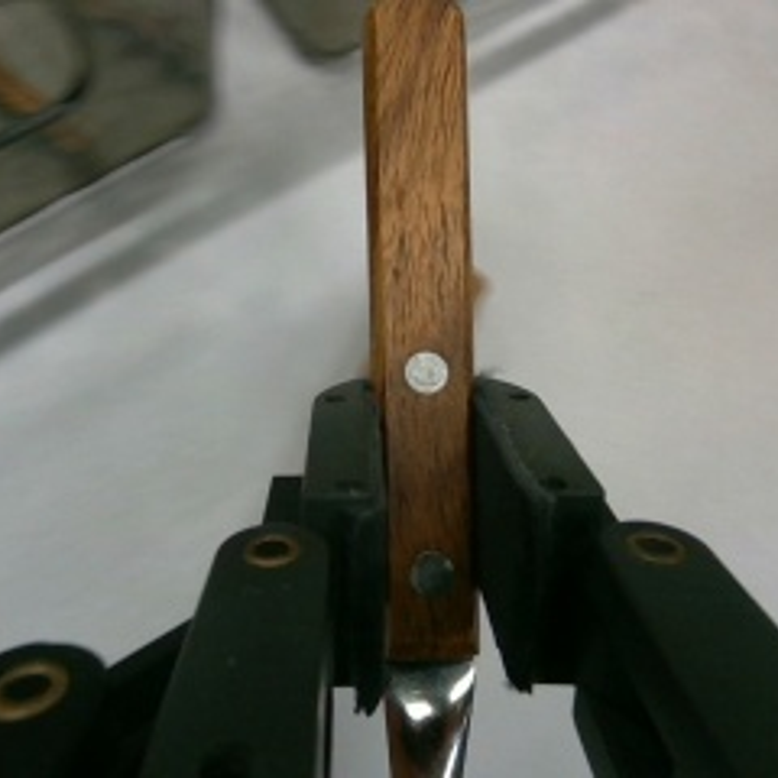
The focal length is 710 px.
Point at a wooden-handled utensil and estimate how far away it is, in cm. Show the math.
Position in the image: (416, 325)
Edges: (377, 389), (471, 387)
Span in pixels = sqrt((471 - 377)**2 + (389 - 387)**2) = 94 px
True span ~ 1.1 cm
Distance from the camera = focal length * true span / span in pixels = 710 * 1.1 / 94 = 8.3 cm
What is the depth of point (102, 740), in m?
0.056
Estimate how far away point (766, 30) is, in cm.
21.9
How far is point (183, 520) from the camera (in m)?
0.152
